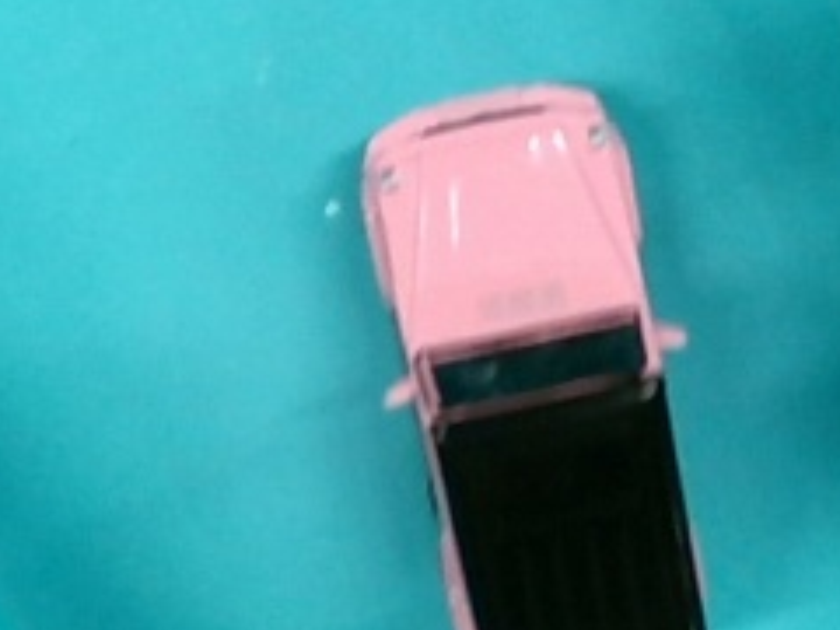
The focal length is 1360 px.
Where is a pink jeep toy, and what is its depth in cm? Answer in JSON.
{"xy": [498, 197], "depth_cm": 25.0}
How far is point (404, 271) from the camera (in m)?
0.251
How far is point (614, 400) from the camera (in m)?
0.246
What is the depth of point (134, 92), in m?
0.268
